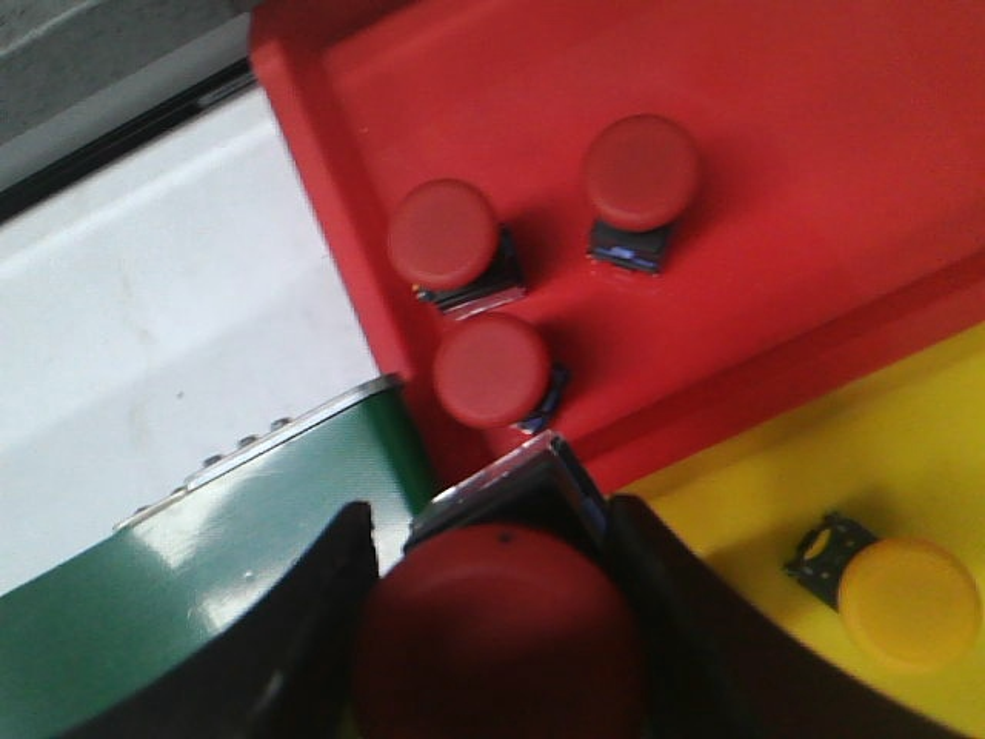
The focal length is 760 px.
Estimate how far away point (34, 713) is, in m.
0.27
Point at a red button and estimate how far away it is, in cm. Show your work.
Location: (641, 162)
Endpoints: (631, 117), (653, 228)
Size in pixels = sqrt((653 - 631)^2 + (228 - 117)^2) = 113 px
Real size ≈ 3.8 cm
Distance from the camera = focal length * real size / size in pixels = 760 * 3.8 / 113 = 25.6 cm
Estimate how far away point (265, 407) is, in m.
0.34
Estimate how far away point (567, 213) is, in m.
0.33
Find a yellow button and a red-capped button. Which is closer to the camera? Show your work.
Yellow button: at (908, 596), depth ≈ 22.1 cm
Red-capped button: at (494, 361), depth ≈ 24.5 cm
Depths: 22.1 < 24.5
Closer to the camera: yellow button
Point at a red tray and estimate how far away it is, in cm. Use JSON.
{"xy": [825, 257], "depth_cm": 30.5}
